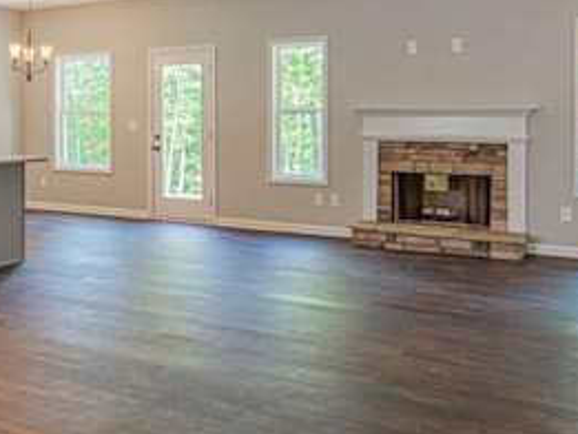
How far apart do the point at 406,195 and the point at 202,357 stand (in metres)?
4.30

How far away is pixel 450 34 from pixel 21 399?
220 inches

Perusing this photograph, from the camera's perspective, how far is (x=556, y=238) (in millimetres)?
7216

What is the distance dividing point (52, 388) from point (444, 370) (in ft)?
6.12

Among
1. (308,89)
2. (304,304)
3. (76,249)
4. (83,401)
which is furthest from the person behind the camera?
(308,89)

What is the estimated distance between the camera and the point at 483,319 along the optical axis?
4.86m

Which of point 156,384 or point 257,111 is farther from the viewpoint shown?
point 257,111

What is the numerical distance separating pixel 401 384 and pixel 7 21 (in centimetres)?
780

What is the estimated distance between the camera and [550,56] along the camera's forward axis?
7.06 m

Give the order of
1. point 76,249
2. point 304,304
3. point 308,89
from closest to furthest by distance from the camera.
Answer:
1. point 304,304
2. point 76,249
3. point 308,89

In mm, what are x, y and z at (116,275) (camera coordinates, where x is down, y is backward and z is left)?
(454, -5703, 1343)

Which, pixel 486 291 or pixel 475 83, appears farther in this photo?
pixel 475 83

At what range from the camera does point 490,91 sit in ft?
23.9

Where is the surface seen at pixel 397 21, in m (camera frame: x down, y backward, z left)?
(-1.95, -7.54, -1.04)

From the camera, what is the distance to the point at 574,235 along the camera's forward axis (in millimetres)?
7166

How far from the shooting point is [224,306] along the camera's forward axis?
16.1ft

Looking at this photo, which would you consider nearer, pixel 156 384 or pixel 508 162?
pixel 156 384

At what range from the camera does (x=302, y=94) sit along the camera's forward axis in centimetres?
807

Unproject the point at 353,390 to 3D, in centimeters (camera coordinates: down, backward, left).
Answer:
(76, -353, -26)

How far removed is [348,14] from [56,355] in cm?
517

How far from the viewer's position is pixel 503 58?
7.20 meters

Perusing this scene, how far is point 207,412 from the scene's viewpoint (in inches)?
125

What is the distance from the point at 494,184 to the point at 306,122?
1.97 meters
